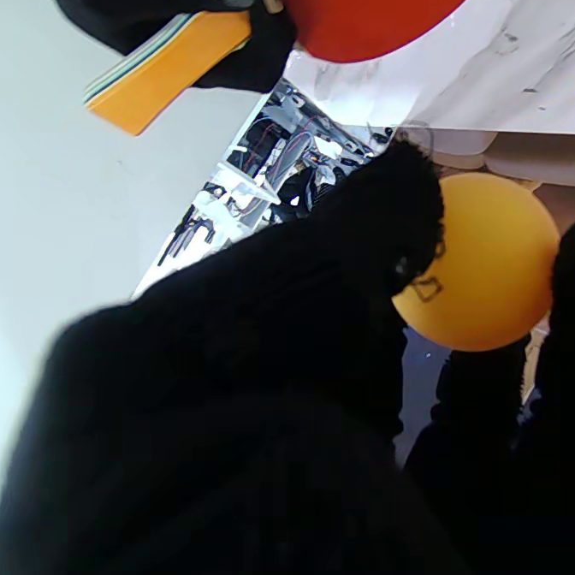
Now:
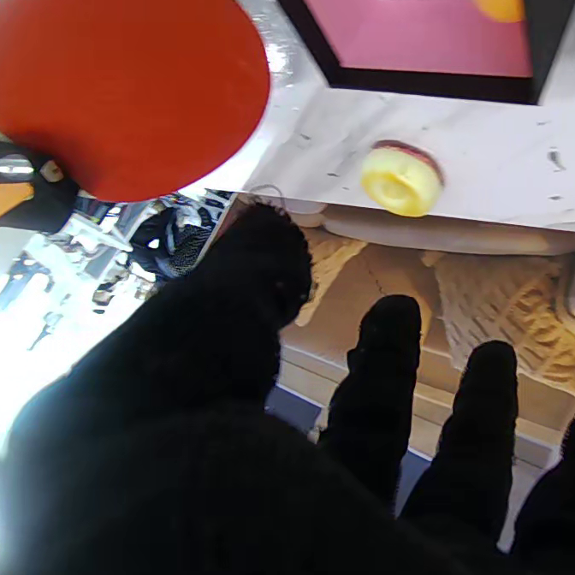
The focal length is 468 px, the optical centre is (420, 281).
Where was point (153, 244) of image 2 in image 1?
[294, 201]
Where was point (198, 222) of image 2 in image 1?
[333, 180]
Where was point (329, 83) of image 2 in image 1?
out of view
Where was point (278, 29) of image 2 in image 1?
out of view
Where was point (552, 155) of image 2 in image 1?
out of view
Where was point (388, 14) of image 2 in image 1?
out of view
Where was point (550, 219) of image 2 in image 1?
out of view
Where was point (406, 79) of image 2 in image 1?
out of view
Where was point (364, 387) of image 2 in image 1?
moved
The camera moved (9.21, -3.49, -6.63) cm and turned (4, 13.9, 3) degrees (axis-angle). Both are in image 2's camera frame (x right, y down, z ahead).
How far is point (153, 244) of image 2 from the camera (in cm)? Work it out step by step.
In image 1: (294, 201)
Lens distortion: small
Without the rotation = (294, 201) rotated by (-4, -13.9, -3) degrees = (159, 238)
Shift in x = 159 - 153 = 6 px, too small to triangulate
Estimated depth ≈ 361.8 cm
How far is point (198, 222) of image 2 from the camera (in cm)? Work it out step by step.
In image 1: (333, 180)
Lens distortion: small
Without the rotation = (333, 180) rotated by (-4, -13.9, -3) degrees = (205, 215)
Shift in x = 205 - 198 = 7 px, too small to triangulate
Estimated depth ≈ 352.3 cm
